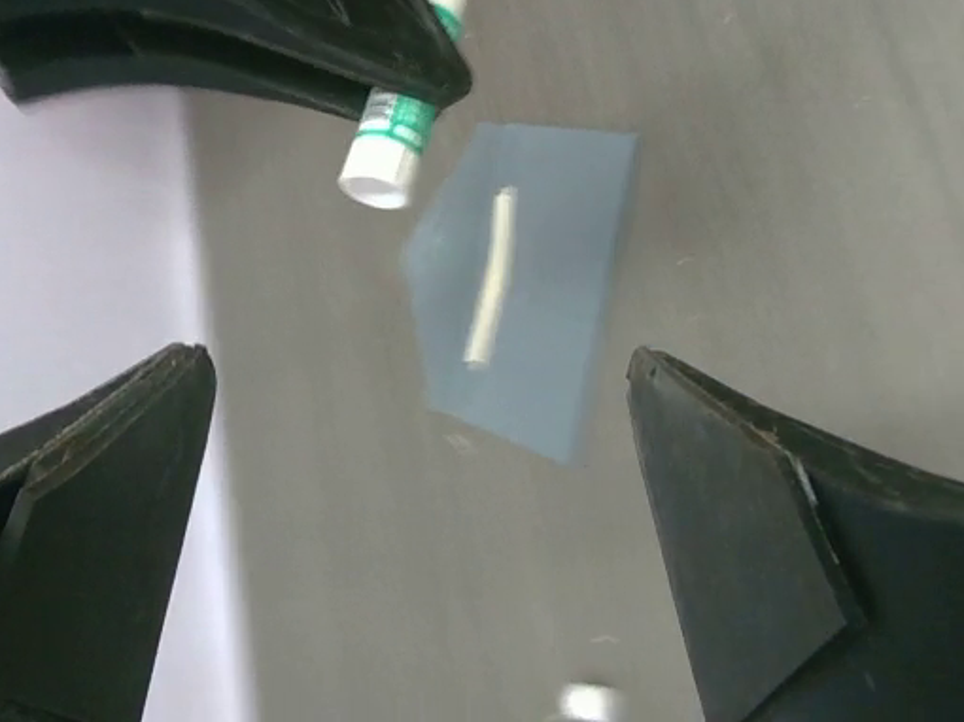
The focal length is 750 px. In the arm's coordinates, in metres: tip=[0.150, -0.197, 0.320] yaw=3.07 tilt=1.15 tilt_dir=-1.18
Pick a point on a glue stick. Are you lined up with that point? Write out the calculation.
Glue stick: pixel (378, 174)
Where the gripper would land if it went straight down: (863, 342)
Error right in the image ≈ -0.037 m
Error up in the image ≈ 0.047 m
Image right, in the arm's axes = (cos(yaw), sin(yaw)) = (cos(3.07), sin(3.07)) = (-0.997, 0.072)
Image up, in the arm's axes = (-sin(yaw), cos(yaw)) = (-0.072, -0.997)
Move = error right * image right + error up * image up = -0.037 * (-0.997, 0.072) + 0.047 * (-0.072, -0.997) = (0.034, -0.050) m
Goal = tip + move = (0.150, -0.197) + (0.034, -0.050) = (0.184, -0.247) m
Distance to move = sqrt(0.034^2 + (-0.050)^2) = 0.060 m
Lined up (within 0.02 m)? 0.060 >= 0.02, so no
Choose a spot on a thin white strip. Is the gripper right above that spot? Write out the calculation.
Thin white strip: pixel (479, 352)
Where the gripper would land if it went straight down: (863, 342)
Error right in the image ≈ -0.246 m
Error up in the image ≈ -0.008 m
Image right, in the arm's axes = (cos(yaw), sin(yaw)) = (cos(3.07), sin(3.07)) = (-0.997, 0.072)
Image up, in the arm's axes = (-sin(yaw), cos(yaw)) = (-0.072, -0.997)
Move = error right * image right + error up * image up = -0.246 * (-0.997, 0.072) + (-0.008) * (-0.072, -0.997) = (0.246, -0.010) m
Goal = tip + move = (0.150, -0.197) + (0.246, -0.010) = (0.396, -0.207) m
Distance to move = sqrt(0.246^2 + (-0.010)^2) = 0.246 m
Lined up (within 0.02 m)? 0.246 >= 0.02, so no
